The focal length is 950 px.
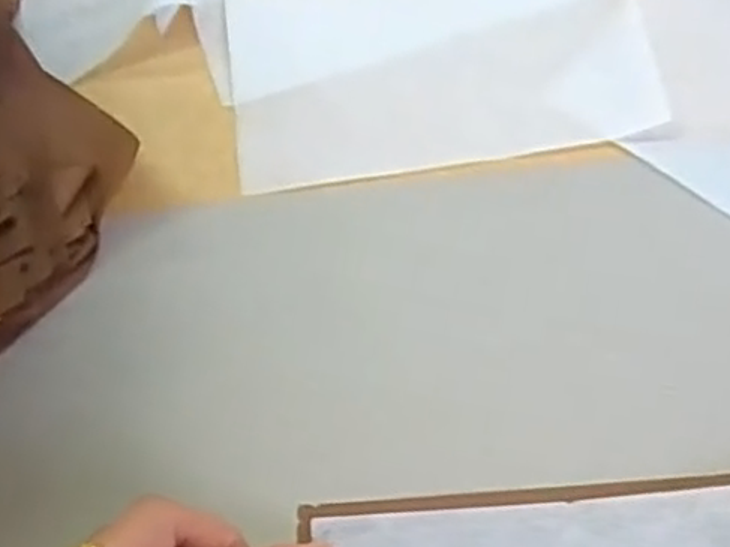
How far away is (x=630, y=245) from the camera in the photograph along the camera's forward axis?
14.69 inches

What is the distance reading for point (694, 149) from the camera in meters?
0.38

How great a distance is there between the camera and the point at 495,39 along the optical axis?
1.417 ft

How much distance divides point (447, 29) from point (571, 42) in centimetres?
5.6

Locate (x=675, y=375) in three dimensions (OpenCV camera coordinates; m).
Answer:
(0.119, 0.039, 0.349)

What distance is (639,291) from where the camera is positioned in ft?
1.20

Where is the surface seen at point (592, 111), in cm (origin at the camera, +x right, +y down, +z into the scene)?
(9.8, -6.7, 40.1)

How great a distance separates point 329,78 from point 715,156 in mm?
169

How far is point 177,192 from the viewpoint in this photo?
404mm

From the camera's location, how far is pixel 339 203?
40.0 cm

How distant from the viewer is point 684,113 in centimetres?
38.9

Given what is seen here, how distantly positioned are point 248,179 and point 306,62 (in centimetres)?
6.6

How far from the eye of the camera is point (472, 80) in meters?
0.42

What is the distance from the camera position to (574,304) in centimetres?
37.1

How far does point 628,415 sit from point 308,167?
0.17 metres

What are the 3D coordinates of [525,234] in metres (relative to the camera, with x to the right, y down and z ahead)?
(0.067, -0.015, 0.385)
